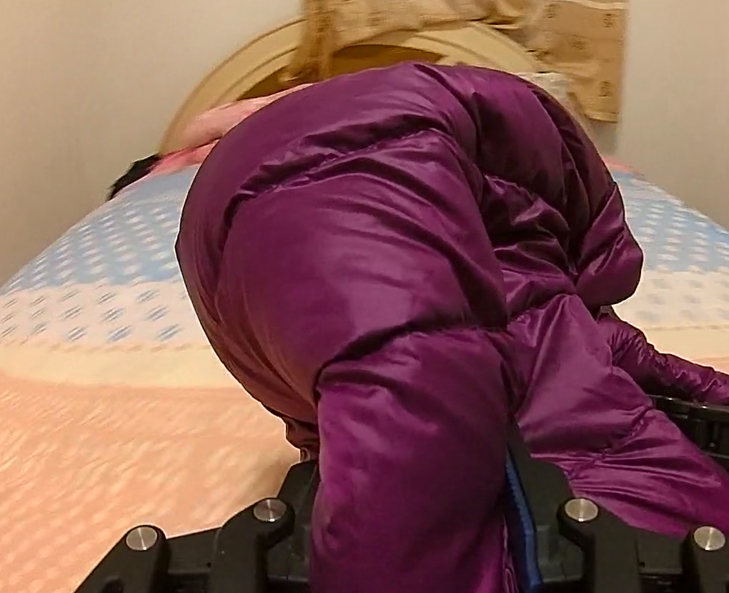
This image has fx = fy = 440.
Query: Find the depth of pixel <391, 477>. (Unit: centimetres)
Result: 7.3cm
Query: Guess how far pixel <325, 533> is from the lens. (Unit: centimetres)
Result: 7.1cm
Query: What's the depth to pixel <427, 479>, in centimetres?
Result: 7.5cm
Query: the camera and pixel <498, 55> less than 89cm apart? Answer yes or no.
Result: no
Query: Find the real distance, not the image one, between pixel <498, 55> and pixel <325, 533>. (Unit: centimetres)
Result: 194.9cm
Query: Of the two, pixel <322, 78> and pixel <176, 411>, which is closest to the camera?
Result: pixel <176, 411>
